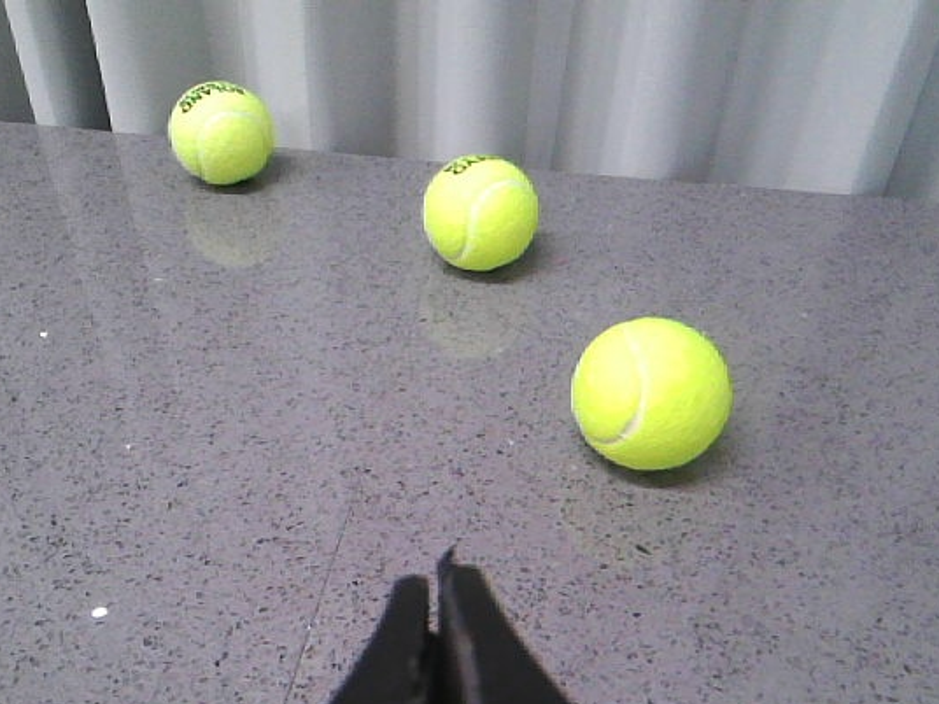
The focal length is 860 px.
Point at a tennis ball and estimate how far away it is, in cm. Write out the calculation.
Pixel: (652, 393)
Edges: (571, 394), (731, 394)
Apparent size = 731 − 571 = 160 px
True size ≈ 6.6 cm
Distance = focal length × true size / apparent size = 860 × 6.6 / 160 = 35.5 cm
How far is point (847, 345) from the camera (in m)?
0.47
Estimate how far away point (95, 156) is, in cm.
63.8
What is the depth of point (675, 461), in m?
0.37
